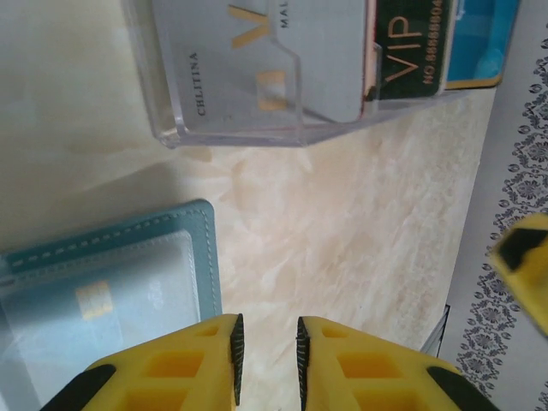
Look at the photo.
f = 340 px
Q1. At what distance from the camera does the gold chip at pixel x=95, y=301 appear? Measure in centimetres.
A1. 9.9

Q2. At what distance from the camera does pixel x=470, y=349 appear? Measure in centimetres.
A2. 64.9

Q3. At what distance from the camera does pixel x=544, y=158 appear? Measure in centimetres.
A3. 50.2

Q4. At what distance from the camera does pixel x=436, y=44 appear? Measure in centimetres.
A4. 10.9

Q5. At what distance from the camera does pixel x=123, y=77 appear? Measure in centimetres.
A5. 9.8

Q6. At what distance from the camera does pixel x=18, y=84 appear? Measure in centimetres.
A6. 8.0

